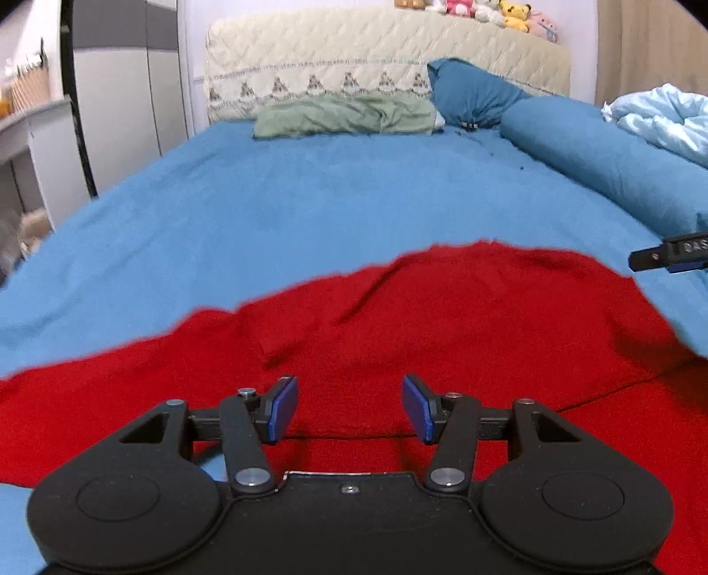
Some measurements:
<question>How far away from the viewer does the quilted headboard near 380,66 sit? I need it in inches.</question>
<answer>42.9 in.</answer>
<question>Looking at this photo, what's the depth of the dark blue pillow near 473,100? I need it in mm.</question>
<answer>1049 mm.</answer>
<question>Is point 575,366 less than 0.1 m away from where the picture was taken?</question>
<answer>Nope.</answer>
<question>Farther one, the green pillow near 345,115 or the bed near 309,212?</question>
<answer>The green pillow.</answer>
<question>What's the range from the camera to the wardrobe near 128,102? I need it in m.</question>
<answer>0.757 m.</answer>
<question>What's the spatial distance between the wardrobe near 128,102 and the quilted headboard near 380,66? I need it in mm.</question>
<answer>994 mm.</answer>
